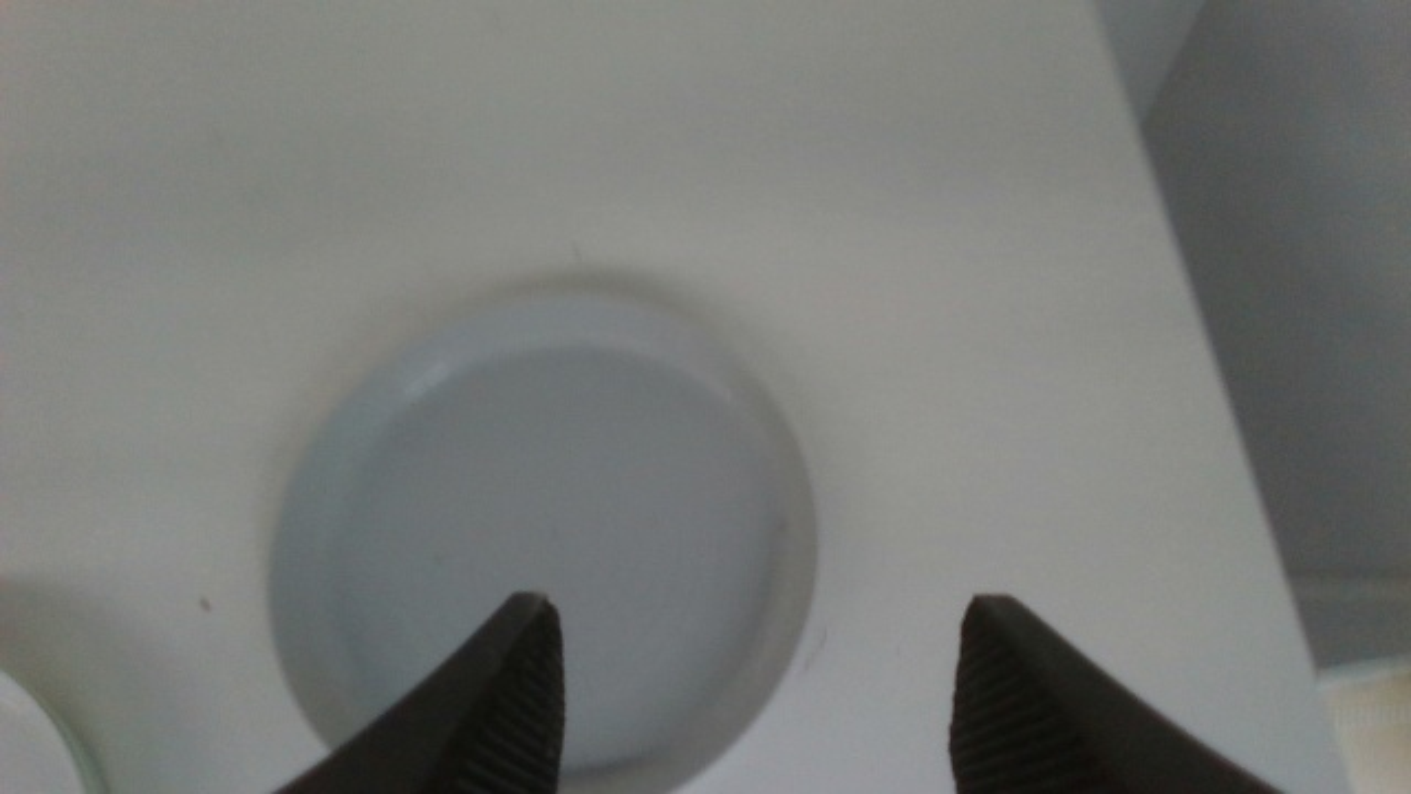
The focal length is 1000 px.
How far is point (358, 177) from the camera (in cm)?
42.1
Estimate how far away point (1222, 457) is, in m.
0.346
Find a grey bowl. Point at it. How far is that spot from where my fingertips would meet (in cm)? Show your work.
Where the fingertips would meet: at (761, 660), depth ≈ 11.9 cm
Grey bowl: at (554, 530), depth ≈ 35.7 cm
Forward = object depth - fingertip depth = 35.7 - 11.9 = 23.8 cm
Right of the fingertips ≈ -6.1 cm
Down from the fingertips ≈ 1.7 cm
Total distance = sqrt(forward^2 + right^2 + down^2) = sqrt(23.8^2 + (-6.1)^2 + 1.7^2) = 24.6 cm
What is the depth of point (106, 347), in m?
0.403
